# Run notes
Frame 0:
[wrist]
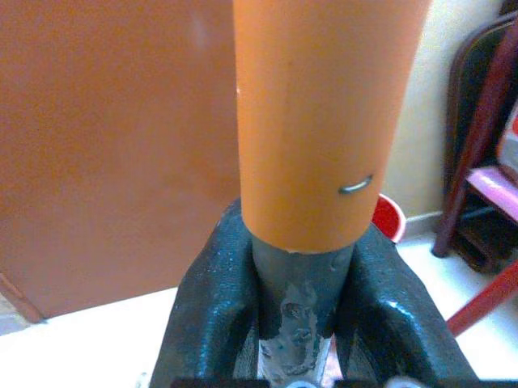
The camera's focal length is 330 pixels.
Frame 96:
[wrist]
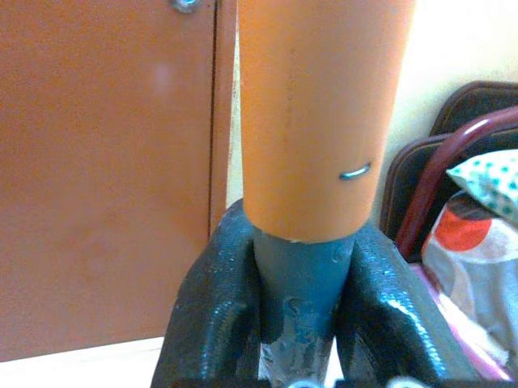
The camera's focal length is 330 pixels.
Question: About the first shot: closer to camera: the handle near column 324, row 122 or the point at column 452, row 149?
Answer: the handle near column 324, row 122

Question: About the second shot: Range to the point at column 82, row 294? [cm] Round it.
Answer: 79 cm

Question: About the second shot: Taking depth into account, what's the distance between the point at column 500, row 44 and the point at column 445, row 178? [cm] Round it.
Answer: 35 cm

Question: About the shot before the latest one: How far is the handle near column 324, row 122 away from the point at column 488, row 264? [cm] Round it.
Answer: 106 cm

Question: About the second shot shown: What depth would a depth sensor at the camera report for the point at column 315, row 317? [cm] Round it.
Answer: 7 cm

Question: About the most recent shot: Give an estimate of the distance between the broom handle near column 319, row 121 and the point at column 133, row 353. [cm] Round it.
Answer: 104 cm

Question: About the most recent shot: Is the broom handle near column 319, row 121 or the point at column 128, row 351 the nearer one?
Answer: the broom handle near column 319, row 121

